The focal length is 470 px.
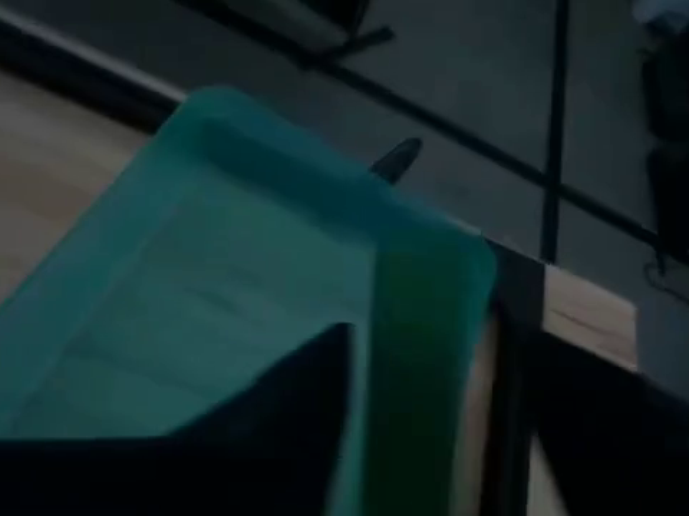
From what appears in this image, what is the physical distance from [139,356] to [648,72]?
2.90 m

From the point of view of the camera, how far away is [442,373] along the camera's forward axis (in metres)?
0.26

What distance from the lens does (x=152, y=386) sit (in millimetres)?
240

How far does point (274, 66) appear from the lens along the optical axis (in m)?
1.49

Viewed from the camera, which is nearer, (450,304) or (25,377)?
(25,377)

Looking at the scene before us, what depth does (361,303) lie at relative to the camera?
0.29 meters

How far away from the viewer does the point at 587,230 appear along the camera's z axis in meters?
1.71

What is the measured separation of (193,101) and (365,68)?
5.012 feet

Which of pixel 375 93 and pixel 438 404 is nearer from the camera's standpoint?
pixel 438 404

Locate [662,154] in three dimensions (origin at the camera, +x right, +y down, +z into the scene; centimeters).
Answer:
(145.6, -47.7, 197.7)

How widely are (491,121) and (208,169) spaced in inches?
66.47

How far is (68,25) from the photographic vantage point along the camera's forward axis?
1304 millimetres

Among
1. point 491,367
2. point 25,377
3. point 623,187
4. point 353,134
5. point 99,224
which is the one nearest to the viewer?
point 25,377

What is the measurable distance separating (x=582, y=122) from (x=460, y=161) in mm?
806

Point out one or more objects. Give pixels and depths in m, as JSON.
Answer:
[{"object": "teal tray", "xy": [203, 300], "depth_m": 0.265}, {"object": "green block", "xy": [424, 374], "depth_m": 0.266}]

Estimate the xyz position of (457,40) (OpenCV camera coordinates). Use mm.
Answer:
(471, -904, 1889)

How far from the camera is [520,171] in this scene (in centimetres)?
171.2

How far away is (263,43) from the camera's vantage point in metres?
1.51
